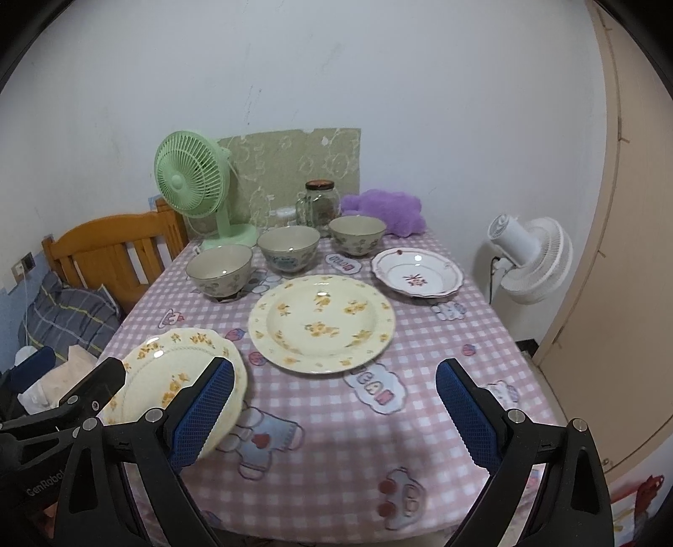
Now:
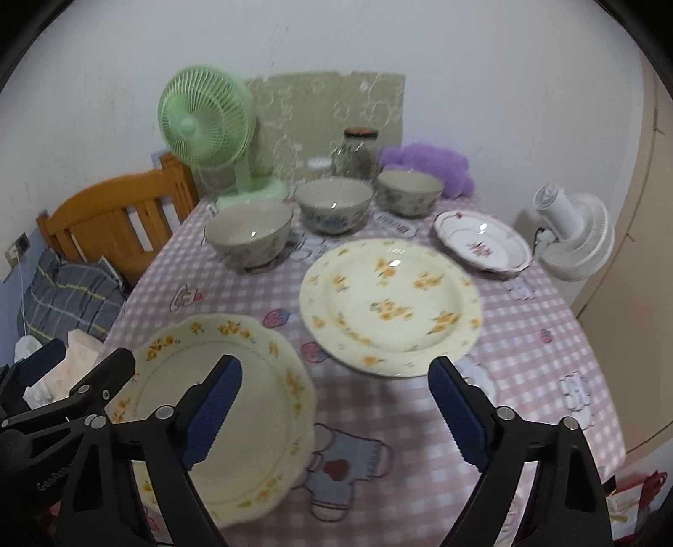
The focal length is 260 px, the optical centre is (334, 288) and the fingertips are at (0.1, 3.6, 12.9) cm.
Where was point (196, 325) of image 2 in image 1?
[175, 336]
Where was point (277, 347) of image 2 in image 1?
[228, 351]
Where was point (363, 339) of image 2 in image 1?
[292, 349]
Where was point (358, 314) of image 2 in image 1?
[294, 332]
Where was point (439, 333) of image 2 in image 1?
[355, 345]
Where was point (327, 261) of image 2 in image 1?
[275, 293]
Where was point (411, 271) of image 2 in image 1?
[343, 300]
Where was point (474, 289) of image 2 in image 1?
[393, 312]
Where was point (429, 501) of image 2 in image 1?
[331, 474]
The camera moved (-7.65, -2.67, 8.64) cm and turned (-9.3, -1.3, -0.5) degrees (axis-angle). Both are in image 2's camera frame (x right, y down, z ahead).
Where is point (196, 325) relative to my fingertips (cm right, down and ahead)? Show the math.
Same point in image 1: (175, 336)
Lens distortion: too large to triangulate
Estimated depth ≈ 25.1 cm
Right of the camera ≈ -15.0 cm
Down from the camera ≈ 4.1 cm
Offset = (right, down, depth) − fingertips = (-15.0, 4.1, 25.1) − (0.1, 3.6, 12.9) = (-15.1, 0.5, 12.2) cm
Would the fingertips close on that exact spot? no
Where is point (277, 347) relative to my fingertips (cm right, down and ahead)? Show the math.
Same point in image 1: (228, 351)
Lens distortion: too large to triangulate
Estimated depth ≈ 23.2 cm
Right of the camera ≈ -5.3 cm
Down from the camera ≈ 5.4 cm
Offset = (right, down, depth) − fingertips = (-5.3, 5.4, 23.2) − (0.1, 3.6, 12.9) = (-5.4, 1.8, 10.3) cm
Would the fingertips close on that exact spot? no
